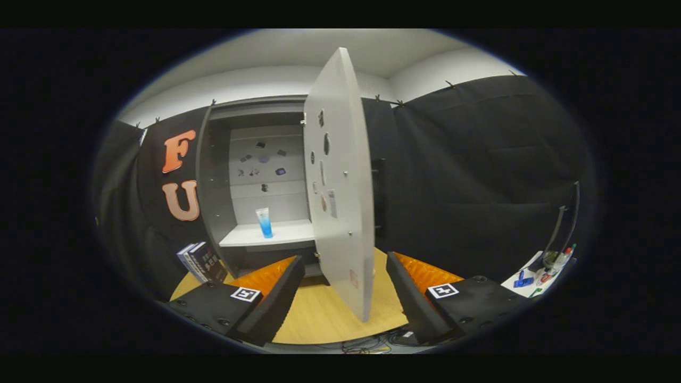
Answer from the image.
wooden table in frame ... YES
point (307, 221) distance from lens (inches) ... 32.7
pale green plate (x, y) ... not visible
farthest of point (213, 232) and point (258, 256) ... point (258, 256)
